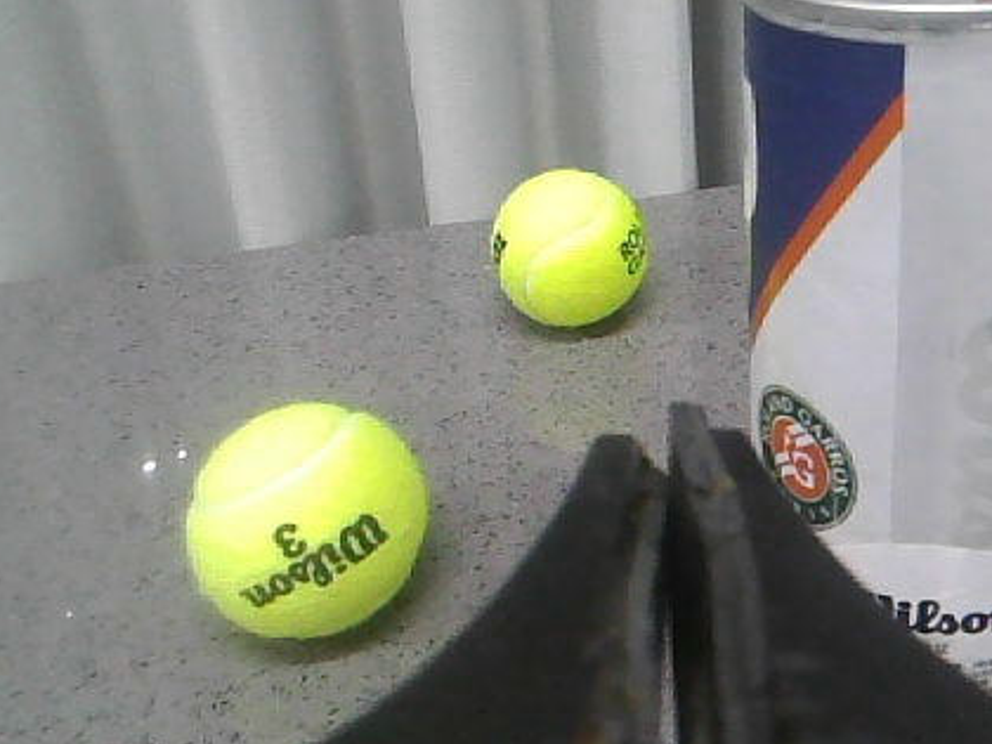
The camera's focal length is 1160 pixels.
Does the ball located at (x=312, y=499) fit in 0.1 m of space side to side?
Yes
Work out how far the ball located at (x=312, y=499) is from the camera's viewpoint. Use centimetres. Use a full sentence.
In camera coordinates, the ball located at (x=312, y=499) has a depth of 31.9 cm.
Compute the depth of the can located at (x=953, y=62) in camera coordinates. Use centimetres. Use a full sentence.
The estimated depth of the can located at (x=953, y=62) from the camera is 17.8 cm.
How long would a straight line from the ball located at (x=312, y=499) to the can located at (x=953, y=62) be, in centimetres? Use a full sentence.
Taking depth into account, the ball located at (x=312, y=499) and the can located at (x=953, y=62) are 22.2 cm apart.
